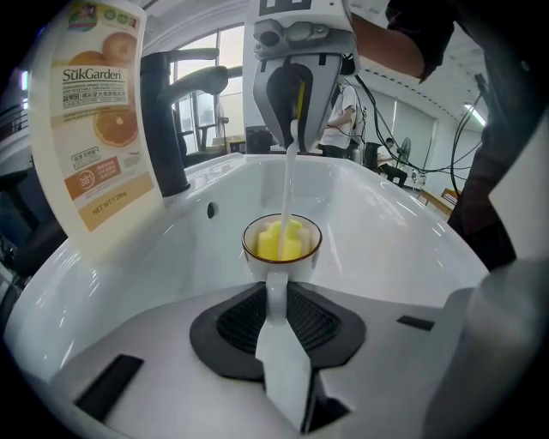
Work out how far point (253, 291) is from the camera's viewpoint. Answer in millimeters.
Depth: 95 mm.
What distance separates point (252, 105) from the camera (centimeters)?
261.9 cm or so.
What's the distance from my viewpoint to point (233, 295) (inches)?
It's 3.3 in away.
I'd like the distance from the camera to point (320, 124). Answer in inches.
4.3 in, roughly.
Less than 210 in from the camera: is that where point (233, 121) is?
Yep
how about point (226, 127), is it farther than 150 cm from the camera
Yep
